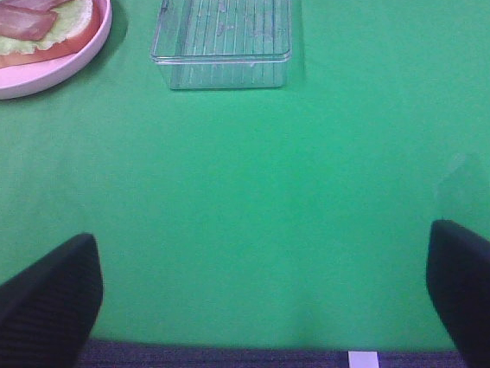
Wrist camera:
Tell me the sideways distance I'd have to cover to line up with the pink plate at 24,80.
0.234m to the left
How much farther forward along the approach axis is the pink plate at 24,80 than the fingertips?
0.350m
